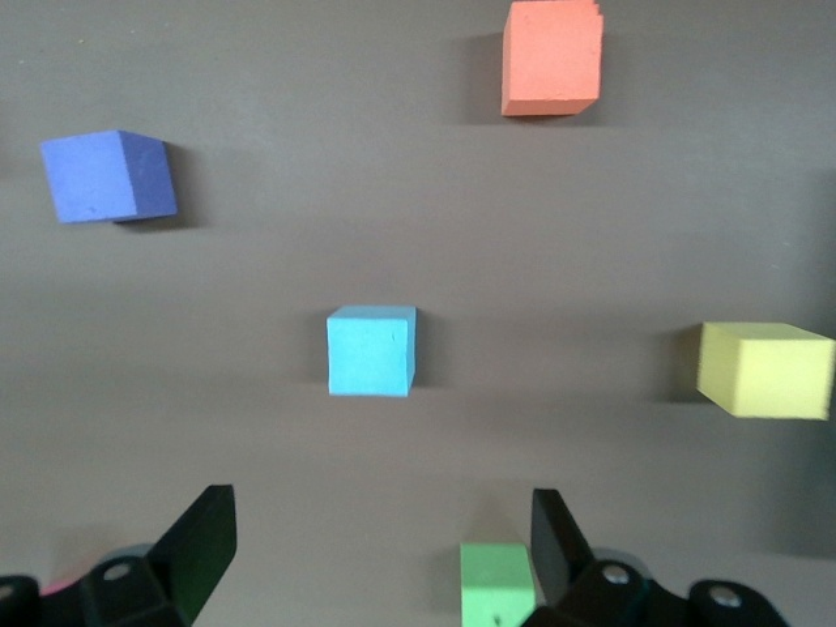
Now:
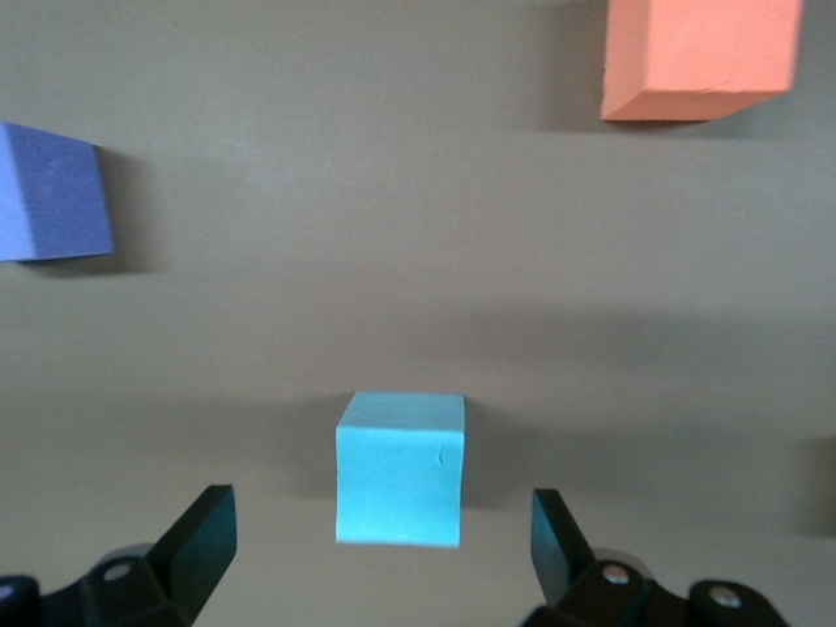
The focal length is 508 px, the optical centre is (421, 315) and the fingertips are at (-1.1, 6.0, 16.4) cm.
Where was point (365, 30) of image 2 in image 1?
[341, 59]
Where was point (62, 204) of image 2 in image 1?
[148, 181]
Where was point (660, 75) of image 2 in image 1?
[518, 90]
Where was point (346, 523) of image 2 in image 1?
[335, 382]
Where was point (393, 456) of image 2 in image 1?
[364, 336]
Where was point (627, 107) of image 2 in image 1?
[510, 109]
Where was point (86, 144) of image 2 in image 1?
[159, 141]
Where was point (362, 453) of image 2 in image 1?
[344, 334]
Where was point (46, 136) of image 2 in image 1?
[138, 137]
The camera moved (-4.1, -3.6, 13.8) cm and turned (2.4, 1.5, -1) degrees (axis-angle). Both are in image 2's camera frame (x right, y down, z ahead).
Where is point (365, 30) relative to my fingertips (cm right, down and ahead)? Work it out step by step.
Match in image 1: (341, 59)
Lens distortion: small
Without the rotation = (341, 59) rotated by (-2.4, -1.5, 1) degrees = (333, 83)
Shift in y = 83 - 30 = 53 px
Pixels from centre = 83 - 315 = -232 px
Depth = (focal length * move down - pixels from centre * move ahead) / shift = (508 * (-3.6) - (-232) * 13.8) / 53 = (-1828.8 - (-3201.6)) / 53 = 1372.8 / 53 = 25.9 cm
Right of the camera: about -2.9 cm
Down from the camera: about -14.8 cm
Offset = (right, down, depth) - fingertips = (-2.9, -14.8, 25.9) - (-1.1, 6.0, 16.4) = (-1.8, -20.8, 9.5) cm
Between the fingers? no
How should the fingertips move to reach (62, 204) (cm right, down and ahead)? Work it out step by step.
Match in image 1: (148, 181)
Lens distortion: small
Without the rotation = (148, 181) rotated by (-2.4, -1.5, 1) degrees = (136, 197)
Shift in x = 136 - 62 = 74 px
Pixels from centre = 136 - 421 = -285 px
Depth = (focal length * move right - pixels from centre * move ahead) / shift = (508 * (-4.1) - (-285) * 13.8) / 74 = (-2082.8 - (-3933)) / 74 = 1850.2 / 74 = 25.0 cm
Right of the camera: about -17.9 cm
Down from the camera: about -5.6 cm
Offset = (right, down, depth) - fingertips = (-17.9, -5.6, 25.0) - (-1.1, 6.0, 16.4) = (-16.8, -11.6, 8.6) cm
Between the fingers? no
